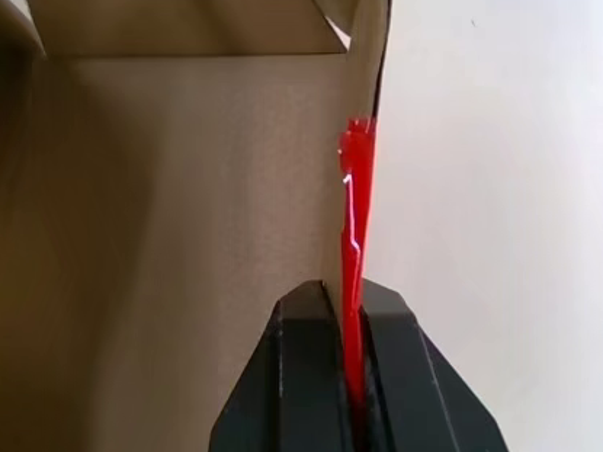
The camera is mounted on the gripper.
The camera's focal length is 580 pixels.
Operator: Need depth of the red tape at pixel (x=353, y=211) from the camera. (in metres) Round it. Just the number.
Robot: 0.08
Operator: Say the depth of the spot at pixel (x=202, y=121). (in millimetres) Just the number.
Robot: 173
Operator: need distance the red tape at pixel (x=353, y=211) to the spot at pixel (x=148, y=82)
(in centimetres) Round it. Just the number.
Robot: 12
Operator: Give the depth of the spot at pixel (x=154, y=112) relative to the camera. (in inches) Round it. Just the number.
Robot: 7
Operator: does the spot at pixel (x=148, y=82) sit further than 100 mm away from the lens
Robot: Yep
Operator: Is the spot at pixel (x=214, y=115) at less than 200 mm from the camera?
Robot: Yep
